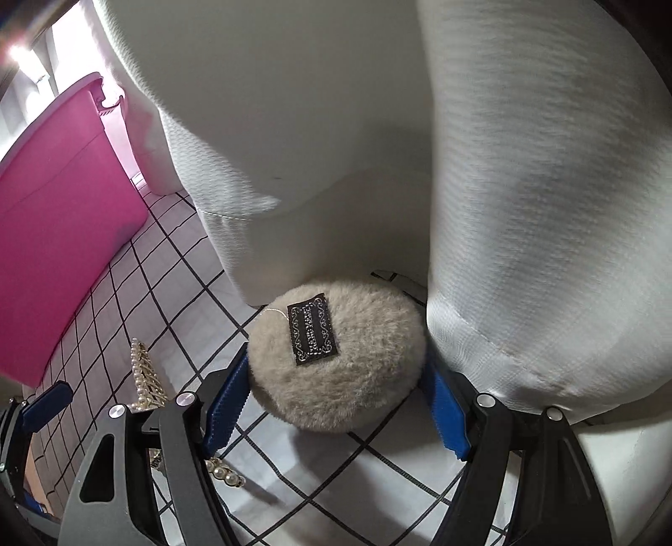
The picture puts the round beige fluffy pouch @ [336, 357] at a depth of 87 millimeters.
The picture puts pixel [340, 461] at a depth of 101 millimeters.
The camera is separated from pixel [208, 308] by 158 millimeters.
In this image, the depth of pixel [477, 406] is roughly 69 millimeters.
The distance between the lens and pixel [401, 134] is 85 millimeters.
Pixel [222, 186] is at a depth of 86 millimeters.
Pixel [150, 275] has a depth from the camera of 185 millimeters.
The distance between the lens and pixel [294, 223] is 95 millimeters.
